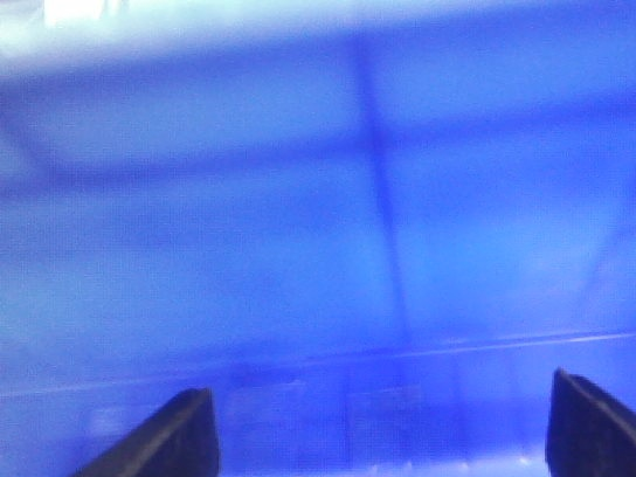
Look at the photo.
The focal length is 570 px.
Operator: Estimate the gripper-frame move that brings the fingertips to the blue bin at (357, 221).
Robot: Left: 0.3 in / up: 1.0 in / forward: 2.3 in
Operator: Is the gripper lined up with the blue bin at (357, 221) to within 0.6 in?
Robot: No
